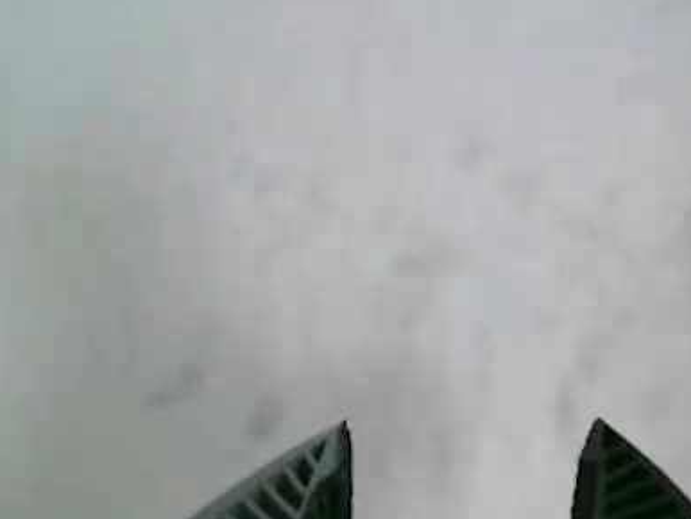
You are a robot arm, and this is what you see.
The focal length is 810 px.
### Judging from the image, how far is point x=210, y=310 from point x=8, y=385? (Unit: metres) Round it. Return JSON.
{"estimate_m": 0.05}

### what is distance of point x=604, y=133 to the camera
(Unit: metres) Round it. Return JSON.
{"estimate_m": 0.18}

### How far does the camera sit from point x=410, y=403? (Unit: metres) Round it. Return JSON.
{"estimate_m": 0.17}

